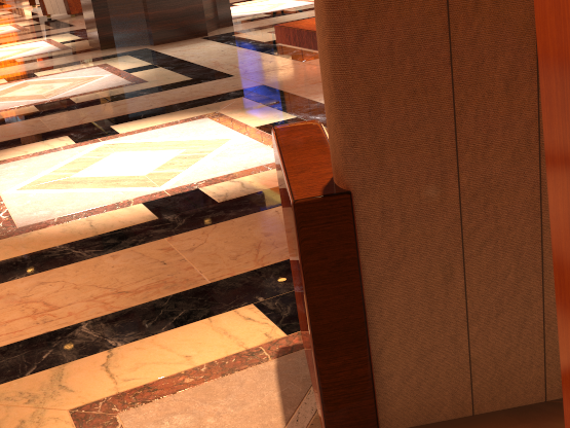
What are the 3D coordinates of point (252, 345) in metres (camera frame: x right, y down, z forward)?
(-0.08, 0.33, 2.33)

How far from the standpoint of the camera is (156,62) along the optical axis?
7.23m

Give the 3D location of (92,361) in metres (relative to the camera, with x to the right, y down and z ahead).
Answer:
(-0.49, 0.37, 2.38)

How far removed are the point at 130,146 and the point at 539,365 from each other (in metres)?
3.16

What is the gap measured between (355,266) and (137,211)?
2.06 metres

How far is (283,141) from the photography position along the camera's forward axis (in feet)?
6.00

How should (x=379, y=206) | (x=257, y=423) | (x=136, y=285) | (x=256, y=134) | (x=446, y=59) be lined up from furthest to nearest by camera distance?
(x=256, y=134) > (x=136, y=285) > (x=257, y=423) > (x=379, y=206) > (x=446, y=59)

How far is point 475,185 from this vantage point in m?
1.56

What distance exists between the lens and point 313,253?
1.58 metres

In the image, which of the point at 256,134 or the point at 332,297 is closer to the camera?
the point at 332,297

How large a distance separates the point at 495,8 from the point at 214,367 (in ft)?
3.90

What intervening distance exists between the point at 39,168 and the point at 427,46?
130 inches

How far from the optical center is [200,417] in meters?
2.04

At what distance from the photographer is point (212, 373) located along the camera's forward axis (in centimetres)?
222

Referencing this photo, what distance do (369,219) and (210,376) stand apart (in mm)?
808

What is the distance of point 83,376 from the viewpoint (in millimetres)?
2310

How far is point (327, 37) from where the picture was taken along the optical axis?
143 cm

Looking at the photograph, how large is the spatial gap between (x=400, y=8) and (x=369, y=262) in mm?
454

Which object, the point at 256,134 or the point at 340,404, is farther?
the point at 256,134

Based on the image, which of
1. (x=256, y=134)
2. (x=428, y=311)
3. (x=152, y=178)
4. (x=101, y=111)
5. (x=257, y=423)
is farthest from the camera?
(x=101, y=111)

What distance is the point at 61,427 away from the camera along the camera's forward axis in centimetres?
209

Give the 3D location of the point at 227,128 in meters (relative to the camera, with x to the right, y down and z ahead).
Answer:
(-0.29, -0.44, 4.67)

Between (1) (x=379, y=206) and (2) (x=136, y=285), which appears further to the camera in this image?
(2) (x=136, y=285)
